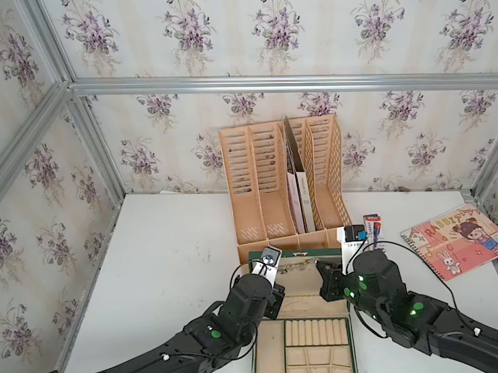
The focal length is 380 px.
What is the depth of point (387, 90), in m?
1.029
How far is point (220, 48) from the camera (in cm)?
92.8
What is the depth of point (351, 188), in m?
1.259
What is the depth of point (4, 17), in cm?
76.4
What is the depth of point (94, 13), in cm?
85.4
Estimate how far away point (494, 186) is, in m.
1.213
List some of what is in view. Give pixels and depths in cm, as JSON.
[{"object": "books in file organizer", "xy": [301, 181], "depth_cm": 86.8}, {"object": "pink cartoon spiral notebook", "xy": [458, 242], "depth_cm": 110.3}]
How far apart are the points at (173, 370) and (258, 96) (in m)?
0.759
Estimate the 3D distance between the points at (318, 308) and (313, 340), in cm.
8.1
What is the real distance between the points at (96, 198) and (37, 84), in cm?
36.2
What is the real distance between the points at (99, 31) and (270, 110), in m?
0.454
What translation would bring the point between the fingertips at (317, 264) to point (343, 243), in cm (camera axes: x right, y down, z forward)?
4.0, -4.6, -9.0
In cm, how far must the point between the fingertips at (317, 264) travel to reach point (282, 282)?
11.7
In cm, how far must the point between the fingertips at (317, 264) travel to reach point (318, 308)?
16.4
